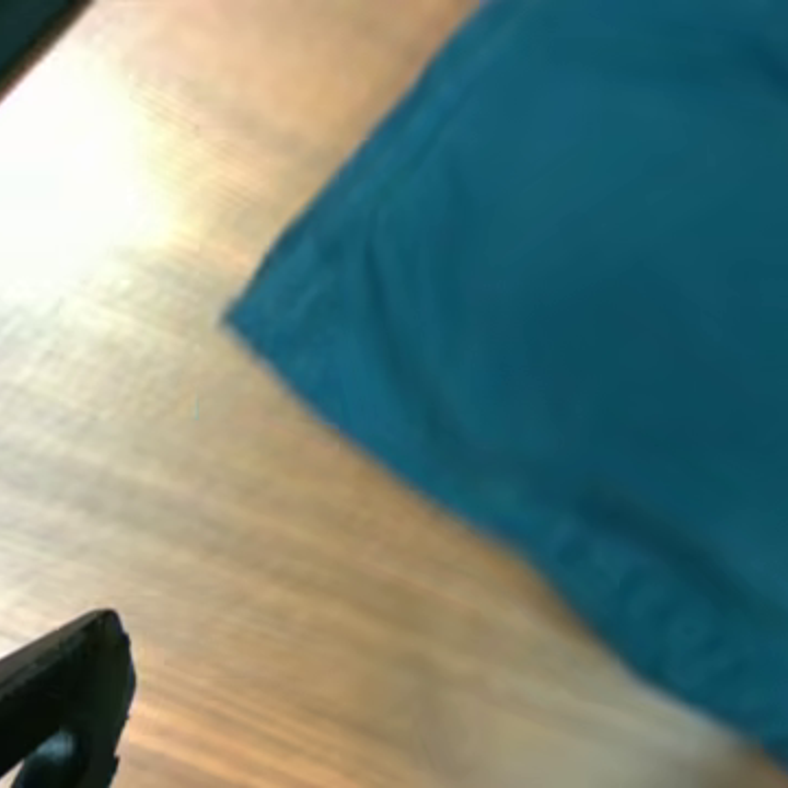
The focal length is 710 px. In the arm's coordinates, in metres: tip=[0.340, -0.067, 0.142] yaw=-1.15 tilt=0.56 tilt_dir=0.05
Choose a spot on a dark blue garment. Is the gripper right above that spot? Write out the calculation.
Dark blue garment: pixel (701, 294)
Where the gripper would land: (379, 516)
Offset right in the picture ≈ 0.122 m
Offset up in the picture ≈ 0.084 m
Picture right, in the arm's axes = (cos(yaw), sin(yaw)) = (cos(-1.15), sin(-1.15)) = (0.408, -0.913)
Picture up, in the arm's axes = (-sin(yaw), cos(yaw)) = (0.913, 0.408)
Move = offset right × picture right + offset up × picture up = 0.122 × (0.408, -0.913) + 0.084 × (0.913, 0.408) = (0.126, -0.077) m
New position = tip + move = (0.340, -0.067) + (0.126, -0.077) = (0.466, -0.144) m
Length of the move = √(0.126² + (-0.077)²) = 0.148 m
Lined up (within 0.02 m)? 0.148 ≥ 0.02, so no
